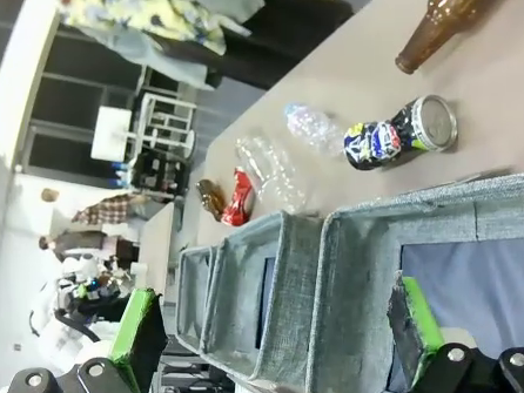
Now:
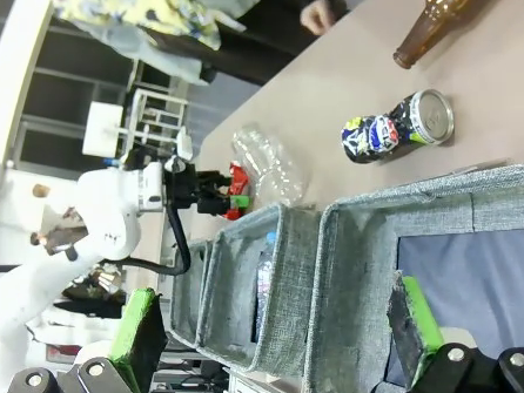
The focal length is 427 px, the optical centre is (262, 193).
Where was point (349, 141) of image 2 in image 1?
[351, 148]
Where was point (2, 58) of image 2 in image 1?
[10, 64]
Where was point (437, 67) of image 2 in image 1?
[440, 72]
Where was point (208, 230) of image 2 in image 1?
[213, 236]
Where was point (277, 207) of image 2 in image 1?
[280, 214]
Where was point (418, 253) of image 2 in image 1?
[422, 262]
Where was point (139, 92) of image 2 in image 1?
[147, 96]
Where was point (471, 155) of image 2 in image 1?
[474, 162]
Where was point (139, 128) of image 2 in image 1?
[147, 132]
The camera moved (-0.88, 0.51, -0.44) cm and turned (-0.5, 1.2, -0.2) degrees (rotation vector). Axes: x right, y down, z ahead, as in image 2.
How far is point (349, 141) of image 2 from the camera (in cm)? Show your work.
In image 1: (351, 148)
Lens distortion: small
With the camera's turn undone = (351, 148) rotated by (0.5, -1.2, 0.2) degrees = (342, 145)
Disparity in x = 342 - 349 = -7 px, too small to triangulate
Depth ≈ 48.9 cm
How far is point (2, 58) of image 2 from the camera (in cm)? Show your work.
In image 1: (10, 64)
Lens distortion: too large to triangulate
Depth ≈ 477.0 cm
